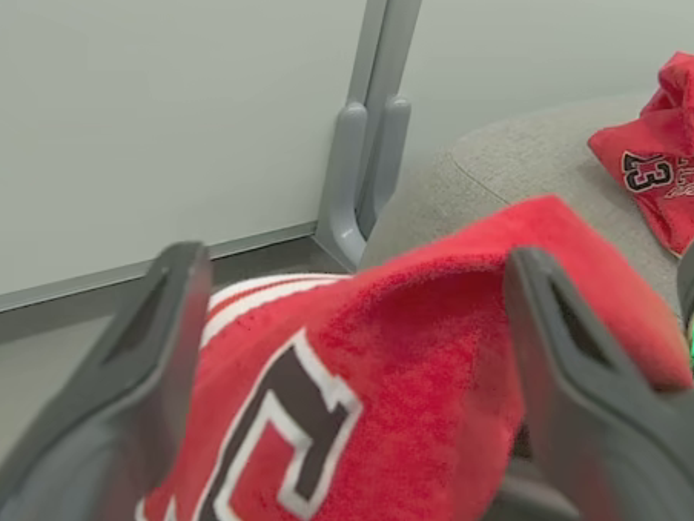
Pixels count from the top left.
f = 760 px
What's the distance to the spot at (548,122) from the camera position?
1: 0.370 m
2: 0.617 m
2
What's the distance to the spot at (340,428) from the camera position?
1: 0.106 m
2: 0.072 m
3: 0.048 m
1
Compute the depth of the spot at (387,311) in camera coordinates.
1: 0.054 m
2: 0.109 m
2
